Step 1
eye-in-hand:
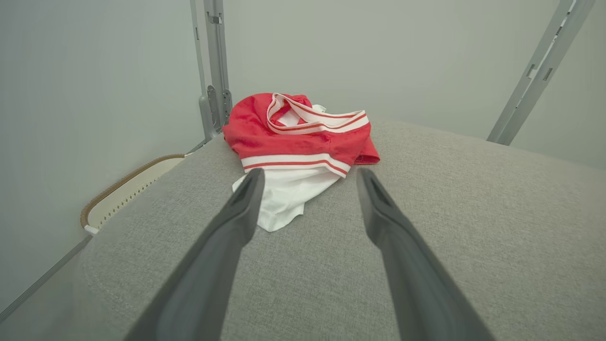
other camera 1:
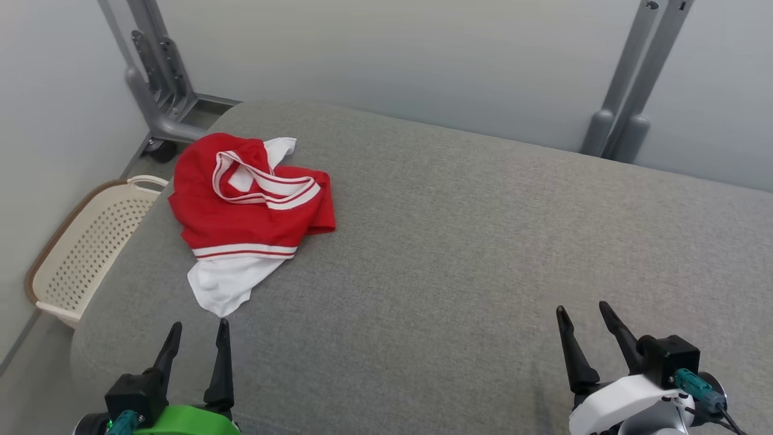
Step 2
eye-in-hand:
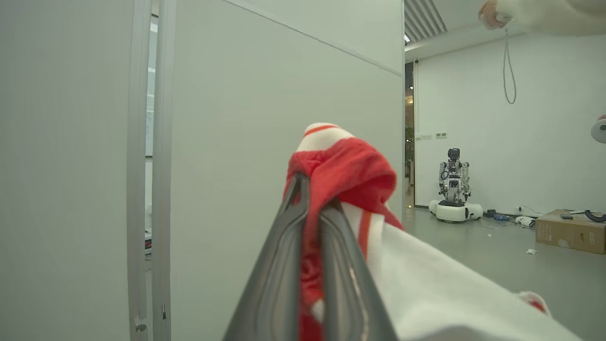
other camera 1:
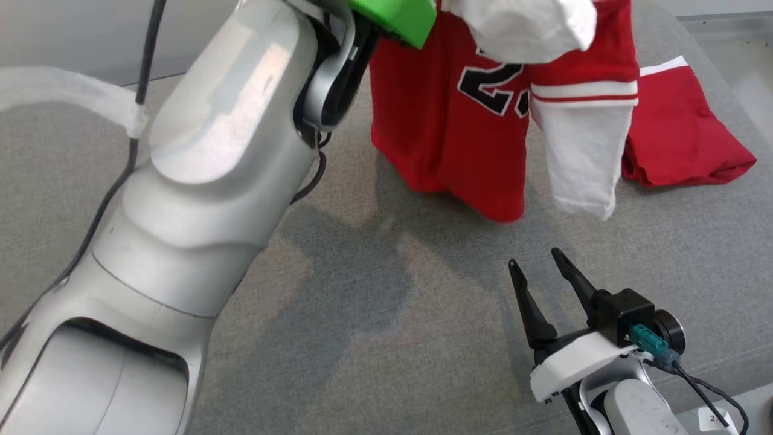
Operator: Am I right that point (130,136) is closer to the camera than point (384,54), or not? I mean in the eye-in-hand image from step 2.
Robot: Yes
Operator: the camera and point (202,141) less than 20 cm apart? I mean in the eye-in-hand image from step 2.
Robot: No
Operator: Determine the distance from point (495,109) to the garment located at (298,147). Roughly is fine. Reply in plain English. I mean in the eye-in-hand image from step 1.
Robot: Estimated: 75 cm.
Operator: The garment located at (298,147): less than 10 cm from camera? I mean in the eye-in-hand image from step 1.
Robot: No
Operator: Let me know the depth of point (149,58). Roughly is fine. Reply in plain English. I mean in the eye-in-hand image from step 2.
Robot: Somewhere near 49 cm.
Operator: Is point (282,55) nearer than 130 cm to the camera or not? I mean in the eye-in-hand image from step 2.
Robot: Yes
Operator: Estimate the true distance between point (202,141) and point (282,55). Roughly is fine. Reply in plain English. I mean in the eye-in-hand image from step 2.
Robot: Straight line: 38 cm.
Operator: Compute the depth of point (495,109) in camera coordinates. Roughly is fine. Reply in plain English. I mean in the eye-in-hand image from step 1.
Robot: Maybe 70 cm.
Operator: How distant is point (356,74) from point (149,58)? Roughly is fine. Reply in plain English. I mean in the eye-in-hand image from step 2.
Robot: Around 76 cm, point to point.
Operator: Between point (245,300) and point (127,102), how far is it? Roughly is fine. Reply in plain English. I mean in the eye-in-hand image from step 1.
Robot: Best guess: 57 cm.
